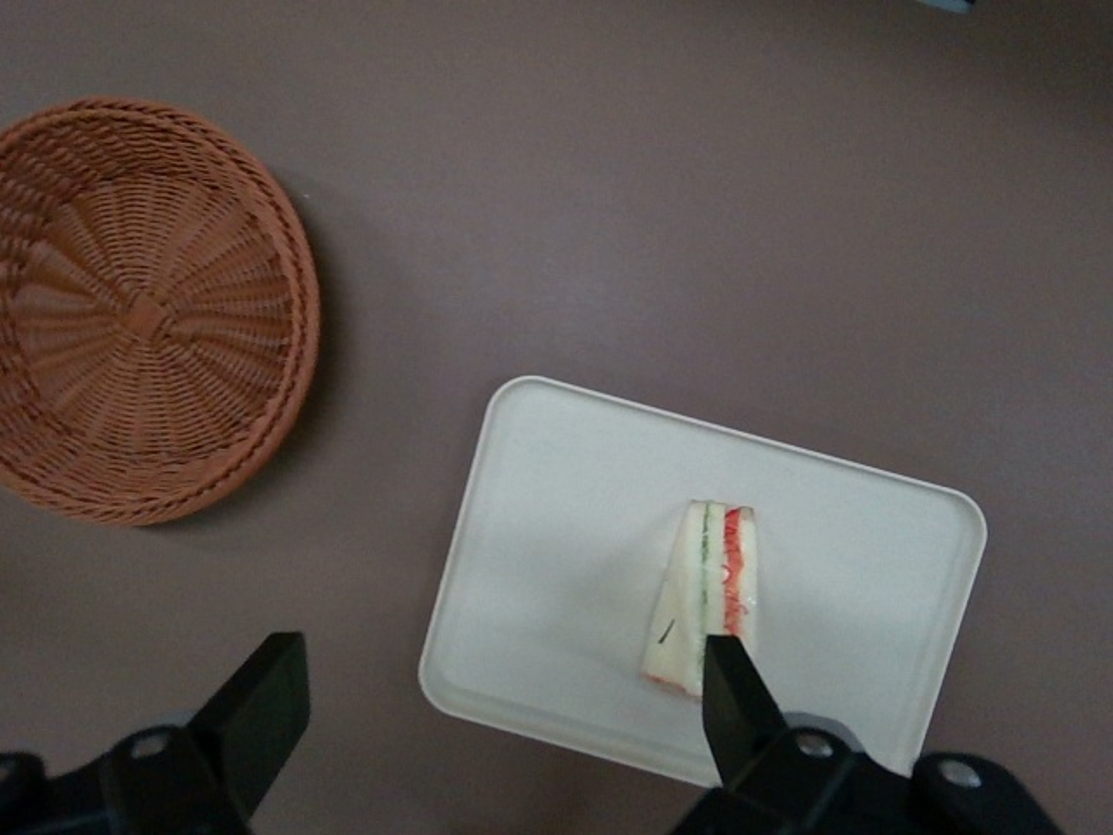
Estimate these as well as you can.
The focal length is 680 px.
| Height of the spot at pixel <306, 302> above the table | 5.9 cm |
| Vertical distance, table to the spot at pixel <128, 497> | 4.4 cm |
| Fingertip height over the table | 34.5 cm |
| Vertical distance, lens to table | 50.6 cm |
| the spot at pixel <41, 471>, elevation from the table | 3.9 cm |
